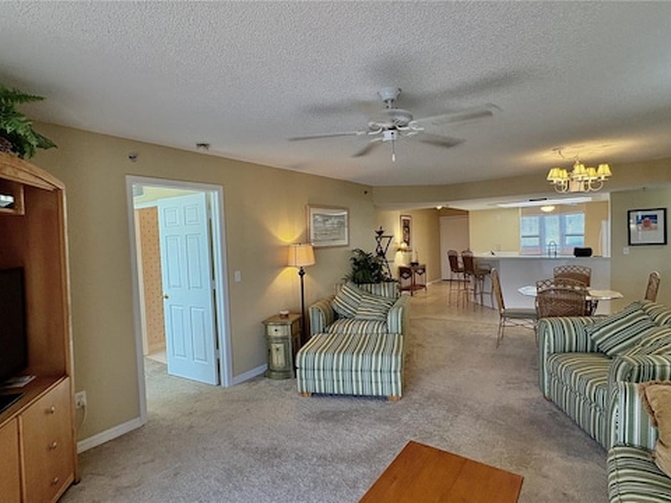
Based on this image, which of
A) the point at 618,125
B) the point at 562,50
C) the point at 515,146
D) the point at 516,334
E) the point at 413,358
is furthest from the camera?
the point at 516,334

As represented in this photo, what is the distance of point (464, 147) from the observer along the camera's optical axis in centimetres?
386

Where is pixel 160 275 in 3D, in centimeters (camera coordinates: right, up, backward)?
(-255, -36, -549)

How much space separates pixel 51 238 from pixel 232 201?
190cm

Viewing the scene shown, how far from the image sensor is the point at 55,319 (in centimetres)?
234

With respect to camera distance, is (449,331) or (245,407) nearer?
(245,407)

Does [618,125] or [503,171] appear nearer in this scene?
[618,125]

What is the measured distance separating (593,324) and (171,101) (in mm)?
3748

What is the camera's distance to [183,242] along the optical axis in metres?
4.14

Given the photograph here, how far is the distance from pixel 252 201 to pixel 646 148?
448cm

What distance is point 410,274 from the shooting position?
879cm

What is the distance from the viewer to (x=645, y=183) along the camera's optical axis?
489cm

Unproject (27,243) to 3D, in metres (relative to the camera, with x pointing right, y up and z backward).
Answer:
(-1.89, 0.05, -2.33)

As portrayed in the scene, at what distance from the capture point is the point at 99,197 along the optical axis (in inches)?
118

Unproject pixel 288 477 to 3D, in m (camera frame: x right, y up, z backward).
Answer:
(-0.29, -1.42, -2.36)

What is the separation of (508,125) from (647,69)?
107 cm

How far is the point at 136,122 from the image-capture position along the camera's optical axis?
279 centimetres

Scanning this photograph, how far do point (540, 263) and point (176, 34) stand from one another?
665 cm

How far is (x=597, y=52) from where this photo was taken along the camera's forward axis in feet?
6.13

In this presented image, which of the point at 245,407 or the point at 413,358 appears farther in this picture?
the point at 413,358

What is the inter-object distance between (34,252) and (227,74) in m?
1.61

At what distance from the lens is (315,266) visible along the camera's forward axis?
5.23 meters

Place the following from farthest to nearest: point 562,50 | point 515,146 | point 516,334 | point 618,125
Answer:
point 516,334 > point 515,146 > point 618,125 > point 562,50
